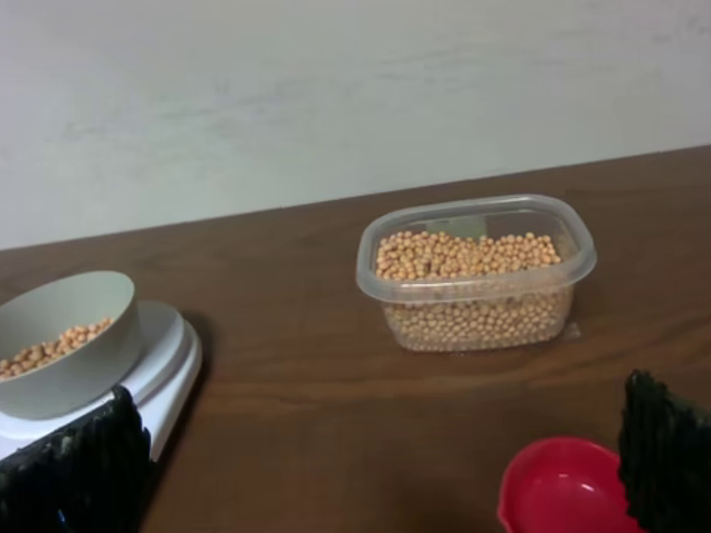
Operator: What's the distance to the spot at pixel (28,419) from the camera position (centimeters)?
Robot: 31.4 cm
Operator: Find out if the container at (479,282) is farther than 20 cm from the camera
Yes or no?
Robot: Yes
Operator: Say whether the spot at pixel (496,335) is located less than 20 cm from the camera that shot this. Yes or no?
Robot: No
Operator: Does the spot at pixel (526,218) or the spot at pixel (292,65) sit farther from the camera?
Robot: The spot at pixel (292,65)
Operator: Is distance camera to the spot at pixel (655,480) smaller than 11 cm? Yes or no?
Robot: Yes
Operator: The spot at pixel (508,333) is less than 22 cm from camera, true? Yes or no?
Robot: No
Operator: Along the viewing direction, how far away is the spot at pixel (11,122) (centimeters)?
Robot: 60.5 cm
